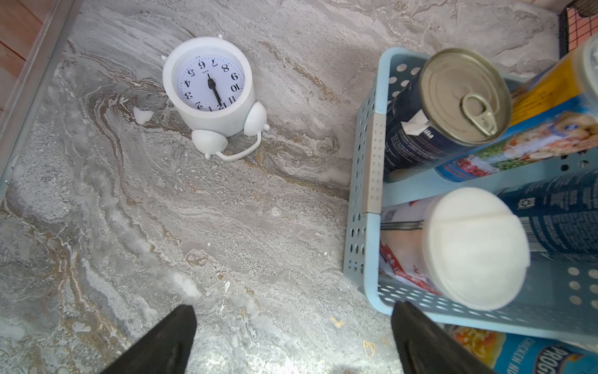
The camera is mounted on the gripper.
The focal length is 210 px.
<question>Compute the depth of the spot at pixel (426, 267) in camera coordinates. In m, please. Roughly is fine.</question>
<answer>About 0.12 meters.</answer>
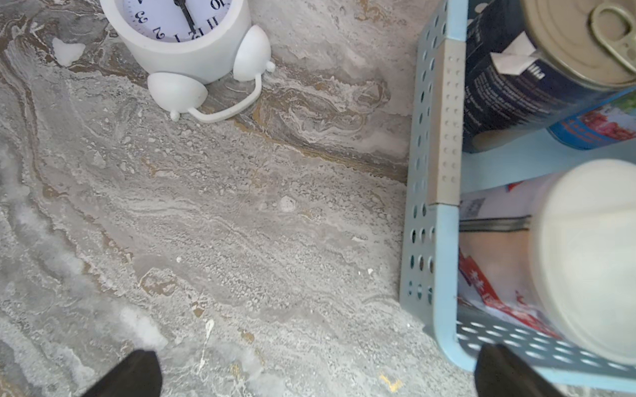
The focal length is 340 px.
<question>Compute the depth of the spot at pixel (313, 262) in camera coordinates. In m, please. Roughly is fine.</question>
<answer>About 0.23 meters.</answer>
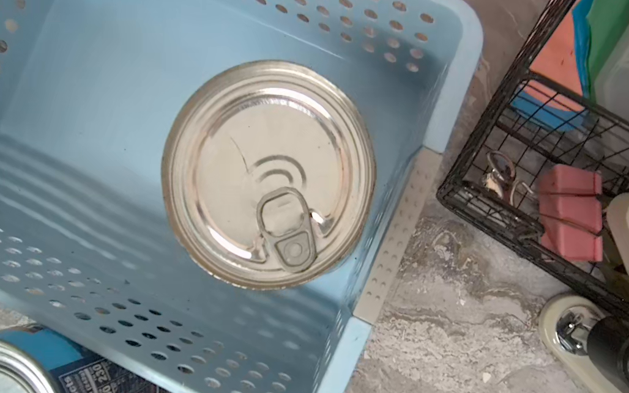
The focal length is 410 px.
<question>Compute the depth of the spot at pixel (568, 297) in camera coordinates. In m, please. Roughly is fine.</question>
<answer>About 0.24 meters.</answer>
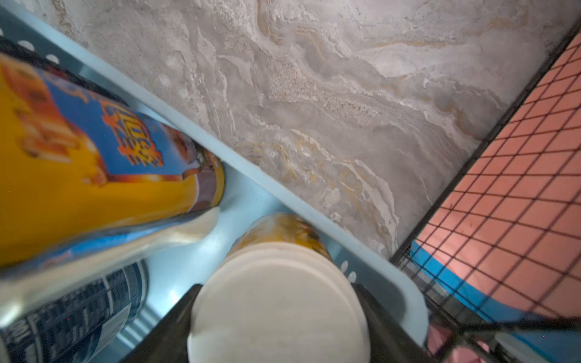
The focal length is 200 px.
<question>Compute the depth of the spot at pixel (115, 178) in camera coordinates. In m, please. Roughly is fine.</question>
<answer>About 0.08 meters.</answer>
